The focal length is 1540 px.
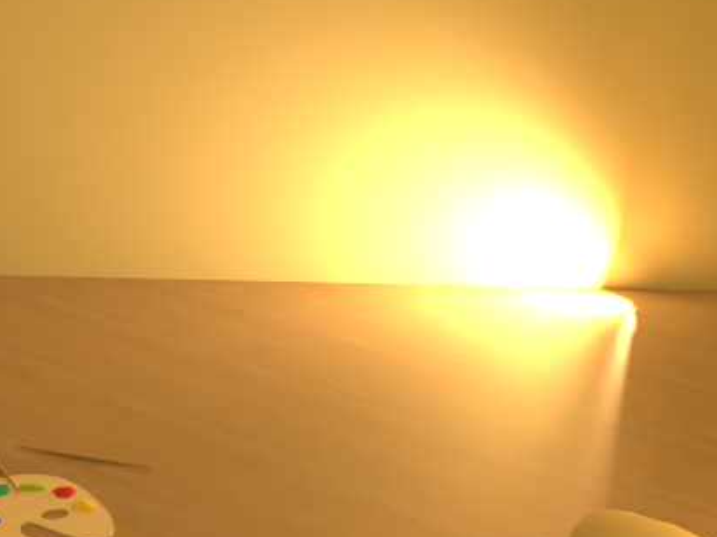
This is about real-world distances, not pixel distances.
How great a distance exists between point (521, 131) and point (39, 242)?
1501 millimetres

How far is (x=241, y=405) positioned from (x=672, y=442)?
1.02m

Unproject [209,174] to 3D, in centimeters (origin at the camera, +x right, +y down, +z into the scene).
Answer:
(-45, -28, 466)

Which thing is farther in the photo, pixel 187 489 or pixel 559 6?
pixel 559 6

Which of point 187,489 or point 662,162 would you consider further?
point 662,162

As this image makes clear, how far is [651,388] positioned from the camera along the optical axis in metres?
3.97

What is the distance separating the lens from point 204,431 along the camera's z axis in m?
3.51

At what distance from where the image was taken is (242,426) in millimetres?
3559

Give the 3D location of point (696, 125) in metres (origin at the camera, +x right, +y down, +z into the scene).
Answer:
(1.02, -0.43, 4.76)

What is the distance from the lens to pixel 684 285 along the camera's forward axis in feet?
16.1

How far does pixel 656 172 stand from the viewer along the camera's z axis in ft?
15.7

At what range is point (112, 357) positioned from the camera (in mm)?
3989

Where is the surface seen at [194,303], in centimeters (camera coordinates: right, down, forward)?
(-48, 10, 450)

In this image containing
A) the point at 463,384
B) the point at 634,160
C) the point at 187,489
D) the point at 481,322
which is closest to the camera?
the point at 187,489

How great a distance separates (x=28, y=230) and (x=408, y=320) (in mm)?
1196

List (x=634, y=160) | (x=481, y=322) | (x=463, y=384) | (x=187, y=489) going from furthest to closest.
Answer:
(x=634, y=160), (x=481, y=322), (x=463, y=384), (x=187, y=489)

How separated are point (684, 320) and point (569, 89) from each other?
2.53 feet

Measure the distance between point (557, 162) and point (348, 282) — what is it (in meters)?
0.73

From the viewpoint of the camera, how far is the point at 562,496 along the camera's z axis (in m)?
3.27

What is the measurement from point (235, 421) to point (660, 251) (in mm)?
1807

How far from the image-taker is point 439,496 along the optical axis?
323cm

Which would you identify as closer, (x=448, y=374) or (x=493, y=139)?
(x=448, y=374)

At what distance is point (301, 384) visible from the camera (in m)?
3.86
